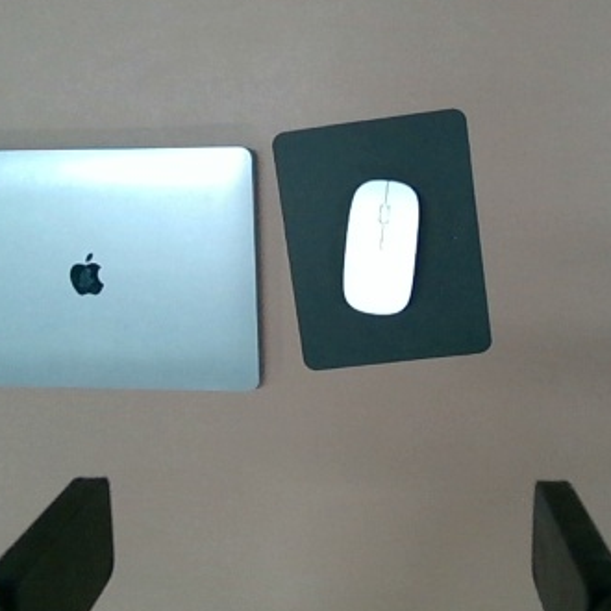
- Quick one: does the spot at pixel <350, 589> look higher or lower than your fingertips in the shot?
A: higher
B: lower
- B
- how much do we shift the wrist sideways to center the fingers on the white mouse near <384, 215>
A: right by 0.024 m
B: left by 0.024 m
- A
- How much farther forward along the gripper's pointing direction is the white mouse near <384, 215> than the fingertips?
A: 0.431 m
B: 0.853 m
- A
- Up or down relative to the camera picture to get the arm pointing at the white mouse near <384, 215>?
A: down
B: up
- B
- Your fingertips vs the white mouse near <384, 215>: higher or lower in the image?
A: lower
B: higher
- A
